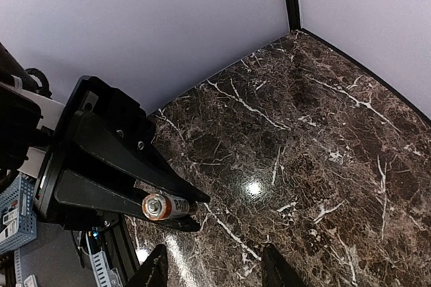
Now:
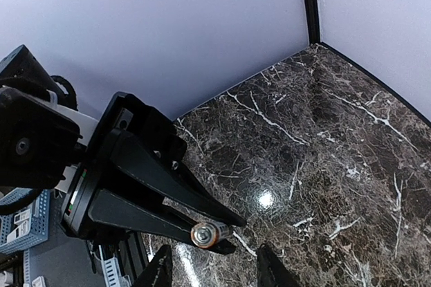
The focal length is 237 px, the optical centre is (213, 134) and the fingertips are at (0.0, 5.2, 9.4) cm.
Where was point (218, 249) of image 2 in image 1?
[178, 225]
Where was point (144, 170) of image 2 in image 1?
[105, 148]
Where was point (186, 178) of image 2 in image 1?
[150, 156]
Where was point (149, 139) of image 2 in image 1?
[114, 120]
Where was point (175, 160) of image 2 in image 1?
[141, 140]
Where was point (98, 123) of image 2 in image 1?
[64, 107]
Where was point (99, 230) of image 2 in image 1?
[69, 213]
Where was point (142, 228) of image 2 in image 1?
[105, 207]
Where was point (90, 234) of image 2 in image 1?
[58, 217]
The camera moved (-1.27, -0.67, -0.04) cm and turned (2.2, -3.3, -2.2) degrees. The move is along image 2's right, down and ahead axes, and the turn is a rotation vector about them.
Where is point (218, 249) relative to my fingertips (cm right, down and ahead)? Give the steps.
Match in image 1: (178, 225)
Lens distortion: too large to triangulate
Depth by eye ≈ 10.6 cm
Right of the camera ≈ 0.2 cm
Down from the camera ≈ 5.6 cm
From the fingertips = (right, down, depth) - fingertips = (0.2, 5.6, 10.6) - (0.0, 5.2, 9.4) = (0.2, 0.4, 1.2) cm
Would closing now pinch that exact spot? maybe
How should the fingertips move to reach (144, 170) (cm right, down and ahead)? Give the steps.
Match in image 1: (105, 148)
Lens distortion: too large to triangulate
Depth by eye ≈ 12.0 cm
Right of the camera = (x - centre x) * depth / focal length = (144 - 213) * 12.0 / 237 = -3.5 cm
Down from the camera = (y - centre y) * depth / focal length = (170 - 134) * 12.0 / 237 = 1.8 cm
From the fingertips = (right, down, depth) - fingertips = (-3.5, 1.8, 12.0) - (0.0, 5.2, 9.4) = (-3.5, -3.4, 2.6) cm
Would closing now pinch that exact spot? no
